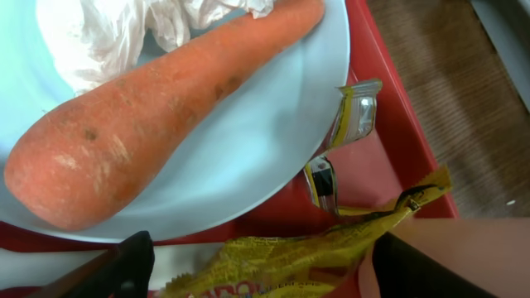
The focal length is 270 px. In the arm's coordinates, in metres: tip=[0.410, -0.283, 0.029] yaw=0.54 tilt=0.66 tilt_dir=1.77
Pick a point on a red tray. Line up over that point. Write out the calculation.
Red tray: at (382, 165)
Spot straight below the gripper: (244, 231)
Gap right in the picture ≈ 0.081 m
Gap up in the picture ≈ 0.034 m
Picture right, in the arm's axes = (cos(yaw), sin(yaw)) = (cos(0.54), sin(0.54)) = (0.858, 0.514)
Picture up, in the arm's axes = (-sin(yaw), cos(yaw)) = (-0.514, 0.858)
Move = gap right × picture right + gap up × picture up = 0.081 × (0.858, 0.514) + 0.034 × (-0.514, 0.858) = (0.052, 0.071) m
Goal = tip + move = (0.410, -0.283) + (0.052, 0.071) = (0.462, -0.212) m
Length of the move = √(0.052² + 0.071²) = 0.088 m
Lined up to begin with (within 0.02 m)? 0.088 ≥ 0.02, so no
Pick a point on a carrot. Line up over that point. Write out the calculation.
Carrot: at (91, 154)
Spot straight below the gripper: (244, 231)
Gap right in the picture ≈ -0.054 m
Gap up in the picture ≈ 0.029 m
Picture right, in the arm's axes = (cos(yaw), sin(yaw)) = (cos(0.54), sin(0.54)) = (0.858, 0.514)
Picture up, in the arm's axes = (-sin(yaw), cos(yaw)) = (-0.514, 0.858)
Move = gap right × picture right + gap up × picture up = -0.054 × (0.858, 0.514) + 0.029 × (-0.514, 0.858) = (-0.061, -0.003) m
Goal = tip + move = (0.410, -0.283) + (-0.061, -0.003) = (0.349, -0.286) m
Length of the move = √((-0.061)² + (-0.003)²) = 0.061 m
Lined up to begin with (within 0.02 m)? 0.061 ≥ 0.02, so no
